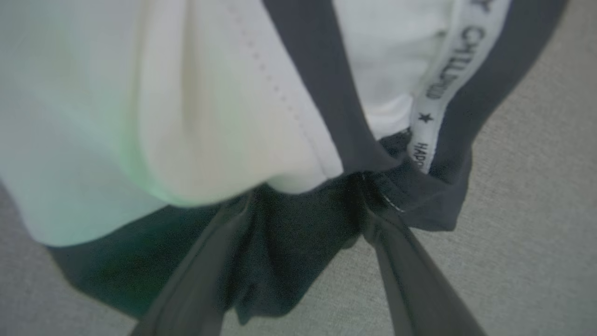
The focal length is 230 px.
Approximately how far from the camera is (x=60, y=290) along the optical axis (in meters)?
0.102

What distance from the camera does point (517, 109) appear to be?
103 millimetres

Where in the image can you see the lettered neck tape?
(447, 70)

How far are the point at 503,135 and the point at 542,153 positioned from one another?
2.6 centimetres

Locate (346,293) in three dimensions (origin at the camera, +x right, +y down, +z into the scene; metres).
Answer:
(0.023, 0.064, 0.107)

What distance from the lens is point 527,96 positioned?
10.3cm

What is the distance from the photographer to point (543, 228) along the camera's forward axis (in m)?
0.111

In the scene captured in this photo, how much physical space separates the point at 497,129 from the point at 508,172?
22 millimetres

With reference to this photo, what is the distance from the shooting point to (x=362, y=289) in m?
0.107

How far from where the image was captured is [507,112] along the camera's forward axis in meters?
0.102

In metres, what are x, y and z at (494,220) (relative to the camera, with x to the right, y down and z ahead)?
(0.096, 0.031, 0.108)

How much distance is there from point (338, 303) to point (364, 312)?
0.048ft

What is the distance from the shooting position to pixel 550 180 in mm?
108

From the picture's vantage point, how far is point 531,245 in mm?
112

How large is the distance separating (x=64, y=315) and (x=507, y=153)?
0.761 feet
